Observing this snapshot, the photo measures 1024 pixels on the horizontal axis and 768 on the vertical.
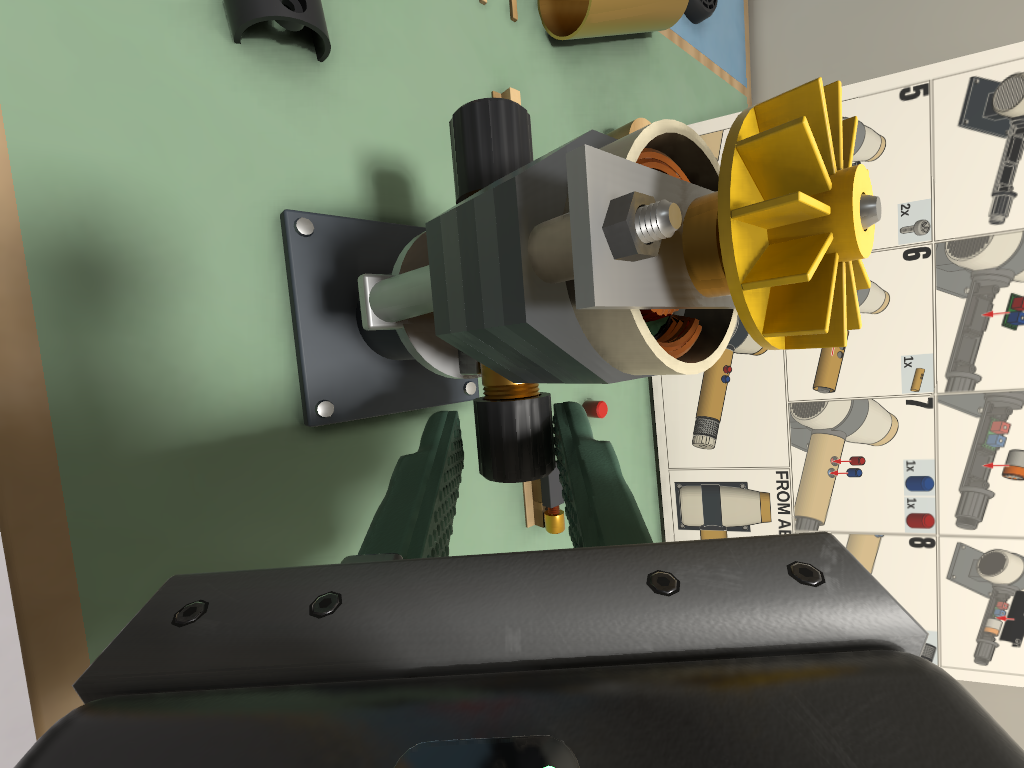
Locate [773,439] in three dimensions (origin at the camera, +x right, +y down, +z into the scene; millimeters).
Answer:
(198, 42, 340)

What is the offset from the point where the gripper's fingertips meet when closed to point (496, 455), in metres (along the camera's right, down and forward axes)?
(-0.004, 0.006, -0.017)

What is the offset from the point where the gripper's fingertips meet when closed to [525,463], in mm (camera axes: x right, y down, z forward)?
(6, 9, -18)

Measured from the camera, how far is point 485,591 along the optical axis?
0.221ft

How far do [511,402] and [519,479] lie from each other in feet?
0.08

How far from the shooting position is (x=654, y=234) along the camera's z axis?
0.07 meters

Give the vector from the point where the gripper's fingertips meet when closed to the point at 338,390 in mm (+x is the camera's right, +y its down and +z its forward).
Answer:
(-74, -14, 32)

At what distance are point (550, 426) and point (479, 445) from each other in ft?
0.08

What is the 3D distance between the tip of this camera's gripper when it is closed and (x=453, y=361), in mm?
32

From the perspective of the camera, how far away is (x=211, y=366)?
17.2 cm

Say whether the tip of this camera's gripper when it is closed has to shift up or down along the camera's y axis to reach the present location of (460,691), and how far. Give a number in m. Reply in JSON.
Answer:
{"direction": "down", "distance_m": 0.019}

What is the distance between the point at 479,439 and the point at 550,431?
24 mm

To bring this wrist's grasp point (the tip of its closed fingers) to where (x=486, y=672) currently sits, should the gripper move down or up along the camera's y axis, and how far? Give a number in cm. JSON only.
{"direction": "down", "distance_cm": 2.0}

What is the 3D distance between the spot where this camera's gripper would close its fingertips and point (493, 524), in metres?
0.12

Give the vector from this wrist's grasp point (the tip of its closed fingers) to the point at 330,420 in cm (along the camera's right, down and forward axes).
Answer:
(-7.7, -0.1, 3.0)

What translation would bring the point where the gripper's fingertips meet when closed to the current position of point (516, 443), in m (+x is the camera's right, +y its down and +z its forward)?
(0.003, 0.002, -0.019)

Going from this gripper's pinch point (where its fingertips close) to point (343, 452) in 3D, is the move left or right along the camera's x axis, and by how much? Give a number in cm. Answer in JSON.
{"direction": "left", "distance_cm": 7.5}

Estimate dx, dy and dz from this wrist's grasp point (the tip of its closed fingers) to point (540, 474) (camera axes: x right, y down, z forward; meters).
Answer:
(0.011, 0.013, -0.016)

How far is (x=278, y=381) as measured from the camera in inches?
7.36

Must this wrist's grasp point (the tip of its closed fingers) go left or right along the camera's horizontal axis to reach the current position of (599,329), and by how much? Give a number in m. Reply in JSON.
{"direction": "right", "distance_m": 0.020}
